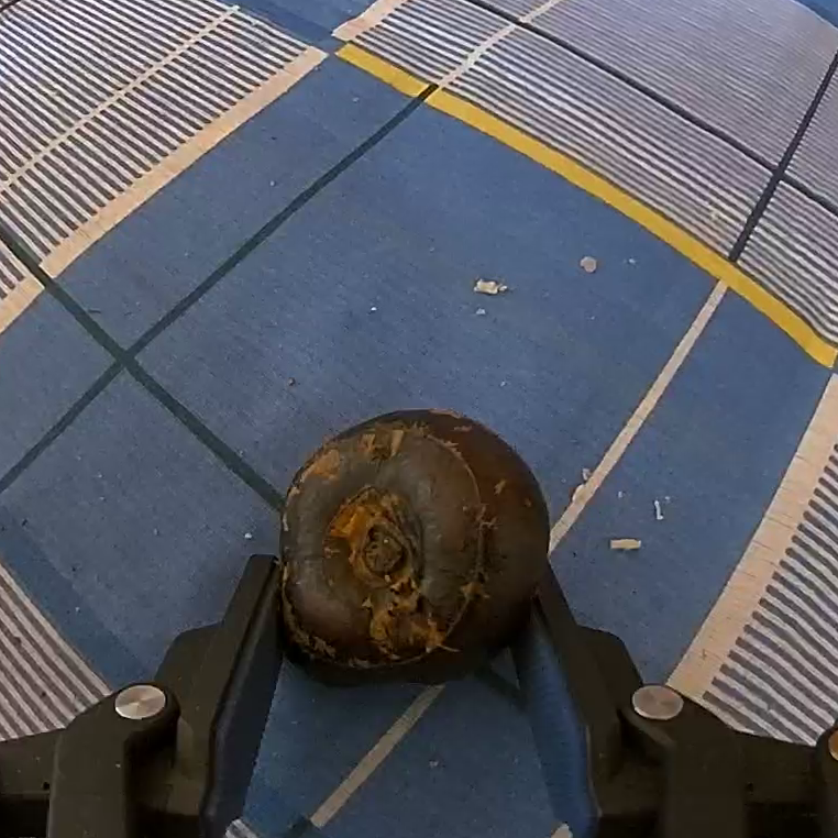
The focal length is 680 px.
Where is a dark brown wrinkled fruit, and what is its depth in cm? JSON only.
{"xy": [412, 526], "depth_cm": 10.1}
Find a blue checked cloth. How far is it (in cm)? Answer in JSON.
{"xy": [175, 198], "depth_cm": 16.1}
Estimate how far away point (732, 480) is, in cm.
12.9
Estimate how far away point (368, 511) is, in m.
0.105
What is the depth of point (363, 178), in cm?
16.3
